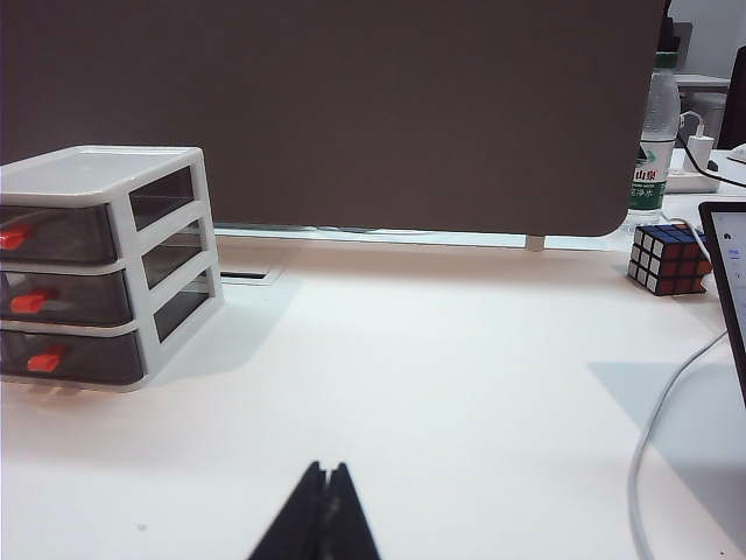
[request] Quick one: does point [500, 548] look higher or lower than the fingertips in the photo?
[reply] Point [500, 548] is lower in the photo.
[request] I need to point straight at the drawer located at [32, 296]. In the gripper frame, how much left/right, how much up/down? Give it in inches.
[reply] It's 9.8 inches to the left and 5.2 inches down.
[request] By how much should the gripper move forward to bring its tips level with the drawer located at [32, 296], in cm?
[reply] 25.6 centimetres or so.
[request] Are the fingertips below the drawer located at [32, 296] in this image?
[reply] Yes.
